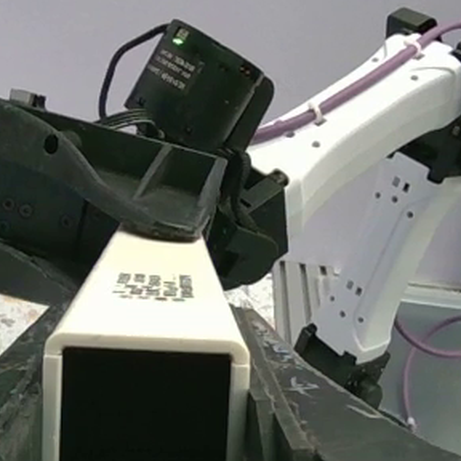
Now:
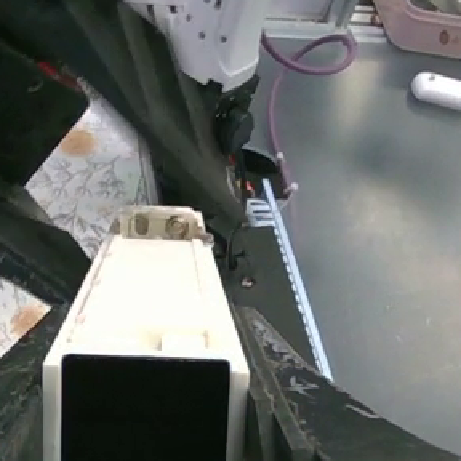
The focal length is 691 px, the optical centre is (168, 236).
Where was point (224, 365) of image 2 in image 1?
moved
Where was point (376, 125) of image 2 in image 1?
out of view
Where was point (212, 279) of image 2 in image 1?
moved
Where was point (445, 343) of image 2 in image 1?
out of view
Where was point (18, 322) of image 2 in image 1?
out of view
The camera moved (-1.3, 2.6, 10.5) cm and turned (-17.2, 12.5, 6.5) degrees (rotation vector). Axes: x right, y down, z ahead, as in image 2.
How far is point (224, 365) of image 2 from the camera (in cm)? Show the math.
In image 1: it moved, so can't triangulate
Depth ≈ 9.8 cm
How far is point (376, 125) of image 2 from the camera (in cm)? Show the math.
In image 1: out of view, so can't triangulate
Depth ≈ 80.0 cm
